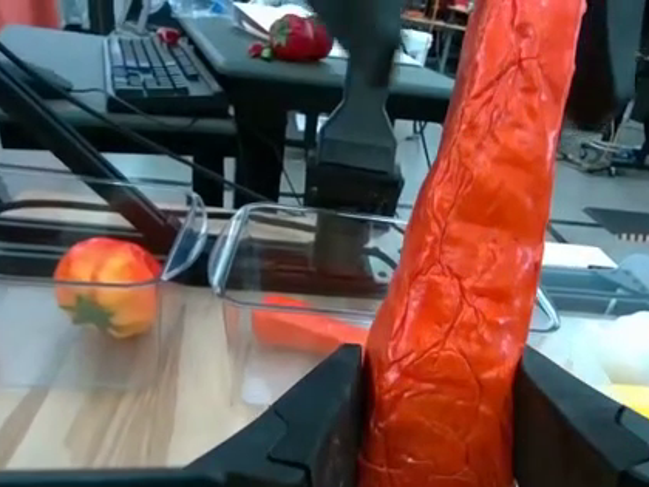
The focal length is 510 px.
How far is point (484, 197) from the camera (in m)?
0.095
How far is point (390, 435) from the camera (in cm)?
9.1
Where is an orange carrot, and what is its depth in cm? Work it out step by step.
Position in the image: (453, 319)
Edge pixels: (400, 263), (536, 283)
Size in pixels = sqrt((536 - 400)^2 + (283 - 263)^2) = 137 px
True size: about 2.6 cm
Distance = focal length * true size / size in pixels = 510 * 2.6 / 137 = 9.7 cm
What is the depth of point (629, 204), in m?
4.089
